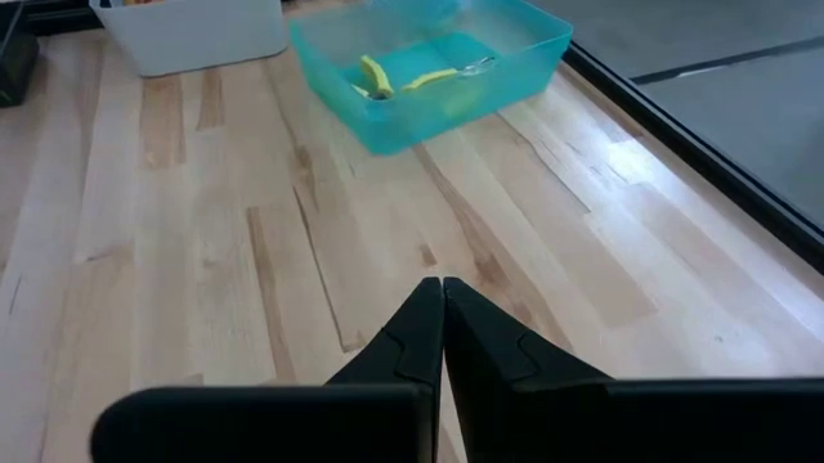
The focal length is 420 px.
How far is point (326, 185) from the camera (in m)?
0.38
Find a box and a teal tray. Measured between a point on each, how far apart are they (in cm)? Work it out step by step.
Box: pixel (178, 36), depth ≈ 46.1 cm
Teal tray: pixel (428, 36), depth ≈ 53.2 cm
Difference in the image plane ≈ 28.0 cm
Depth difference = 53.2 - 46.1 = 7.1 cm
Total distance = √(difference in the image plane² + depth difference²) = √(28.0² + 7.1²) = 28.9 cm
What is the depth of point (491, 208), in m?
0.36
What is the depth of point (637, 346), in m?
0.28
